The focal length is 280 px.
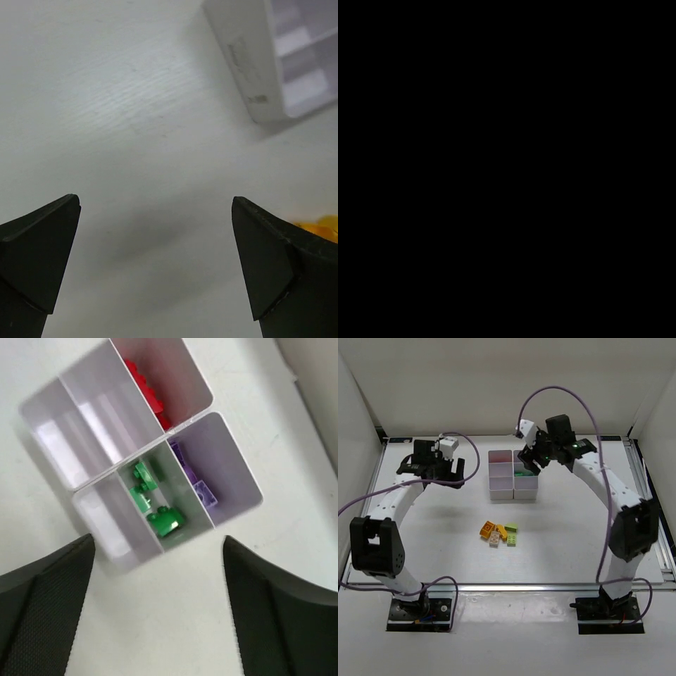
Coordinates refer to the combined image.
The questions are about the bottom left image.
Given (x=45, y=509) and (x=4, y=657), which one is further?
(x=45, y=509)

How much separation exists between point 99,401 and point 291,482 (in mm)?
296

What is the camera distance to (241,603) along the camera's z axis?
0.11 metres

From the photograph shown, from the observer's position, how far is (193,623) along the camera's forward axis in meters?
0.37

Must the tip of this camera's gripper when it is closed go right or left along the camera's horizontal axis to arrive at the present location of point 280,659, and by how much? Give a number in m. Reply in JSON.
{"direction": "right", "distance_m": 0.037}

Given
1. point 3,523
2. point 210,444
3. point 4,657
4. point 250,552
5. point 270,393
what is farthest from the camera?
point 270,393

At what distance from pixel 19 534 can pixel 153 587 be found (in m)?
0.17

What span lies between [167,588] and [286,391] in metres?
0.34

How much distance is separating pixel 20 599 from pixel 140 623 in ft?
1.00

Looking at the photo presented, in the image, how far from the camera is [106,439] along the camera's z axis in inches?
13.38

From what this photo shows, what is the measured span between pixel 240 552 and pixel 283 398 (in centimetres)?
37.4

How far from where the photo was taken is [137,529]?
34.9cm

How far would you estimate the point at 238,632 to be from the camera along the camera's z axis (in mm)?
115

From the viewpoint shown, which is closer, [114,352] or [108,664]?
[114,352]

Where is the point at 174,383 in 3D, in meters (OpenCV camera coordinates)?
(0.006, -0.123, 0.276)

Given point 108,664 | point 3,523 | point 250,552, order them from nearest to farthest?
point 250,552 → point 3,523 → point 108,664

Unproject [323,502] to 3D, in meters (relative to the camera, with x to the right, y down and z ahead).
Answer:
(0.244, -0.007, 0.431)

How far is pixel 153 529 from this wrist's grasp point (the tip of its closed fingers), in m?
0.18

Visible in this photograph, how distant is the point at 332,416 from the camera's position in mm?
407

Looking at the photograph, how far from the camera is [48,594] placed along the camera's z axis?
0.311 ft

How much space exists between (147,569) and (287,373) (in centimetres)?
35.4

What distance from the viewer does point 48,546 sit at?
325 millimetres

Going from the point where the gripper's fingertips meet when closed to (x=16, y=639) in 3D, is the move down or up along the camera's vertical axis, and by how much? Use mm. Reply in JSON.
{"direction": "down", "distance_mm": 18}

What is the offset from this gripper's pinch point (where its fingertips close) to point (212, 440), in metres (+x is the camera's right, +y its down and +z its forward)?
(0.049, -0.084, 0.122)

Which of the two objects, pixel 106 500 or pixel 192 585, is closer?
pixel 106 500

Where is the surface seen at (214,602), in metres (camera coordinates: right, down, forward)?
(0.063, 0.133, 0.382)

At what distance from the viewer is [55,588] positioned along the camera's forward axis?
0.328 feet
